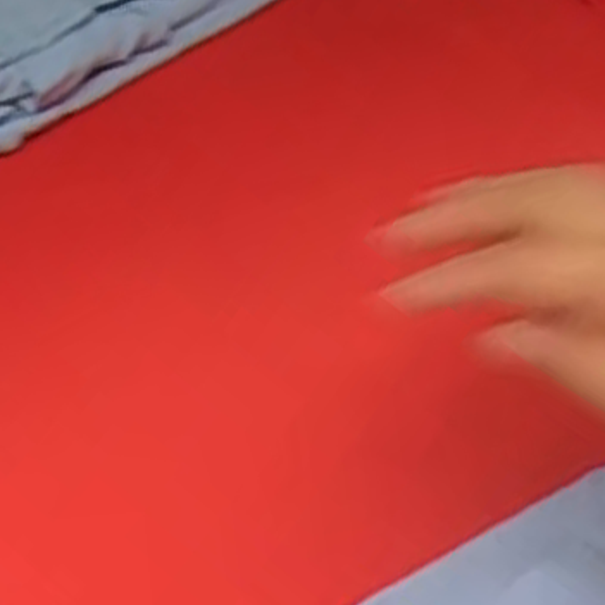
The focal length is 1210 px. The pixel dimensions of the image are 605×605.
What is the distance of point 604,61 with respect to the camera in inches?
23.58

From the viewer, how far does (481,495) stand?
664 mm

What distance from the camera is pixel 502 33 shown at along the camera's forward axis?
625 mm

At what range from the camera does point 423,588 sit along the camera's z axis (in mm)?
421

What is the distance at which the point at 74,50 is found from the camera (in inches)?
22.02

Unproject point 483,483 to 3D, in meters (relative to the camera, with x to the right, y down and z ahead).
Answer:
(0.097, 0.098, 0.664)

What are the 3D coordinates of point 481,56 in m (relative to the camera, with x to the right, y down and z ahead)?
(0.092, -0.127, 0.630)

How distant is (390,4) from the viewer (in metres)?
0.65

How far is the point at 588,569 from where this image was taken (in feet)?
1.39

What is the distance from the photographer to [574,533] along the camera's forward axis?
432mm

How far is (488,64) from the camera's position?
630mm
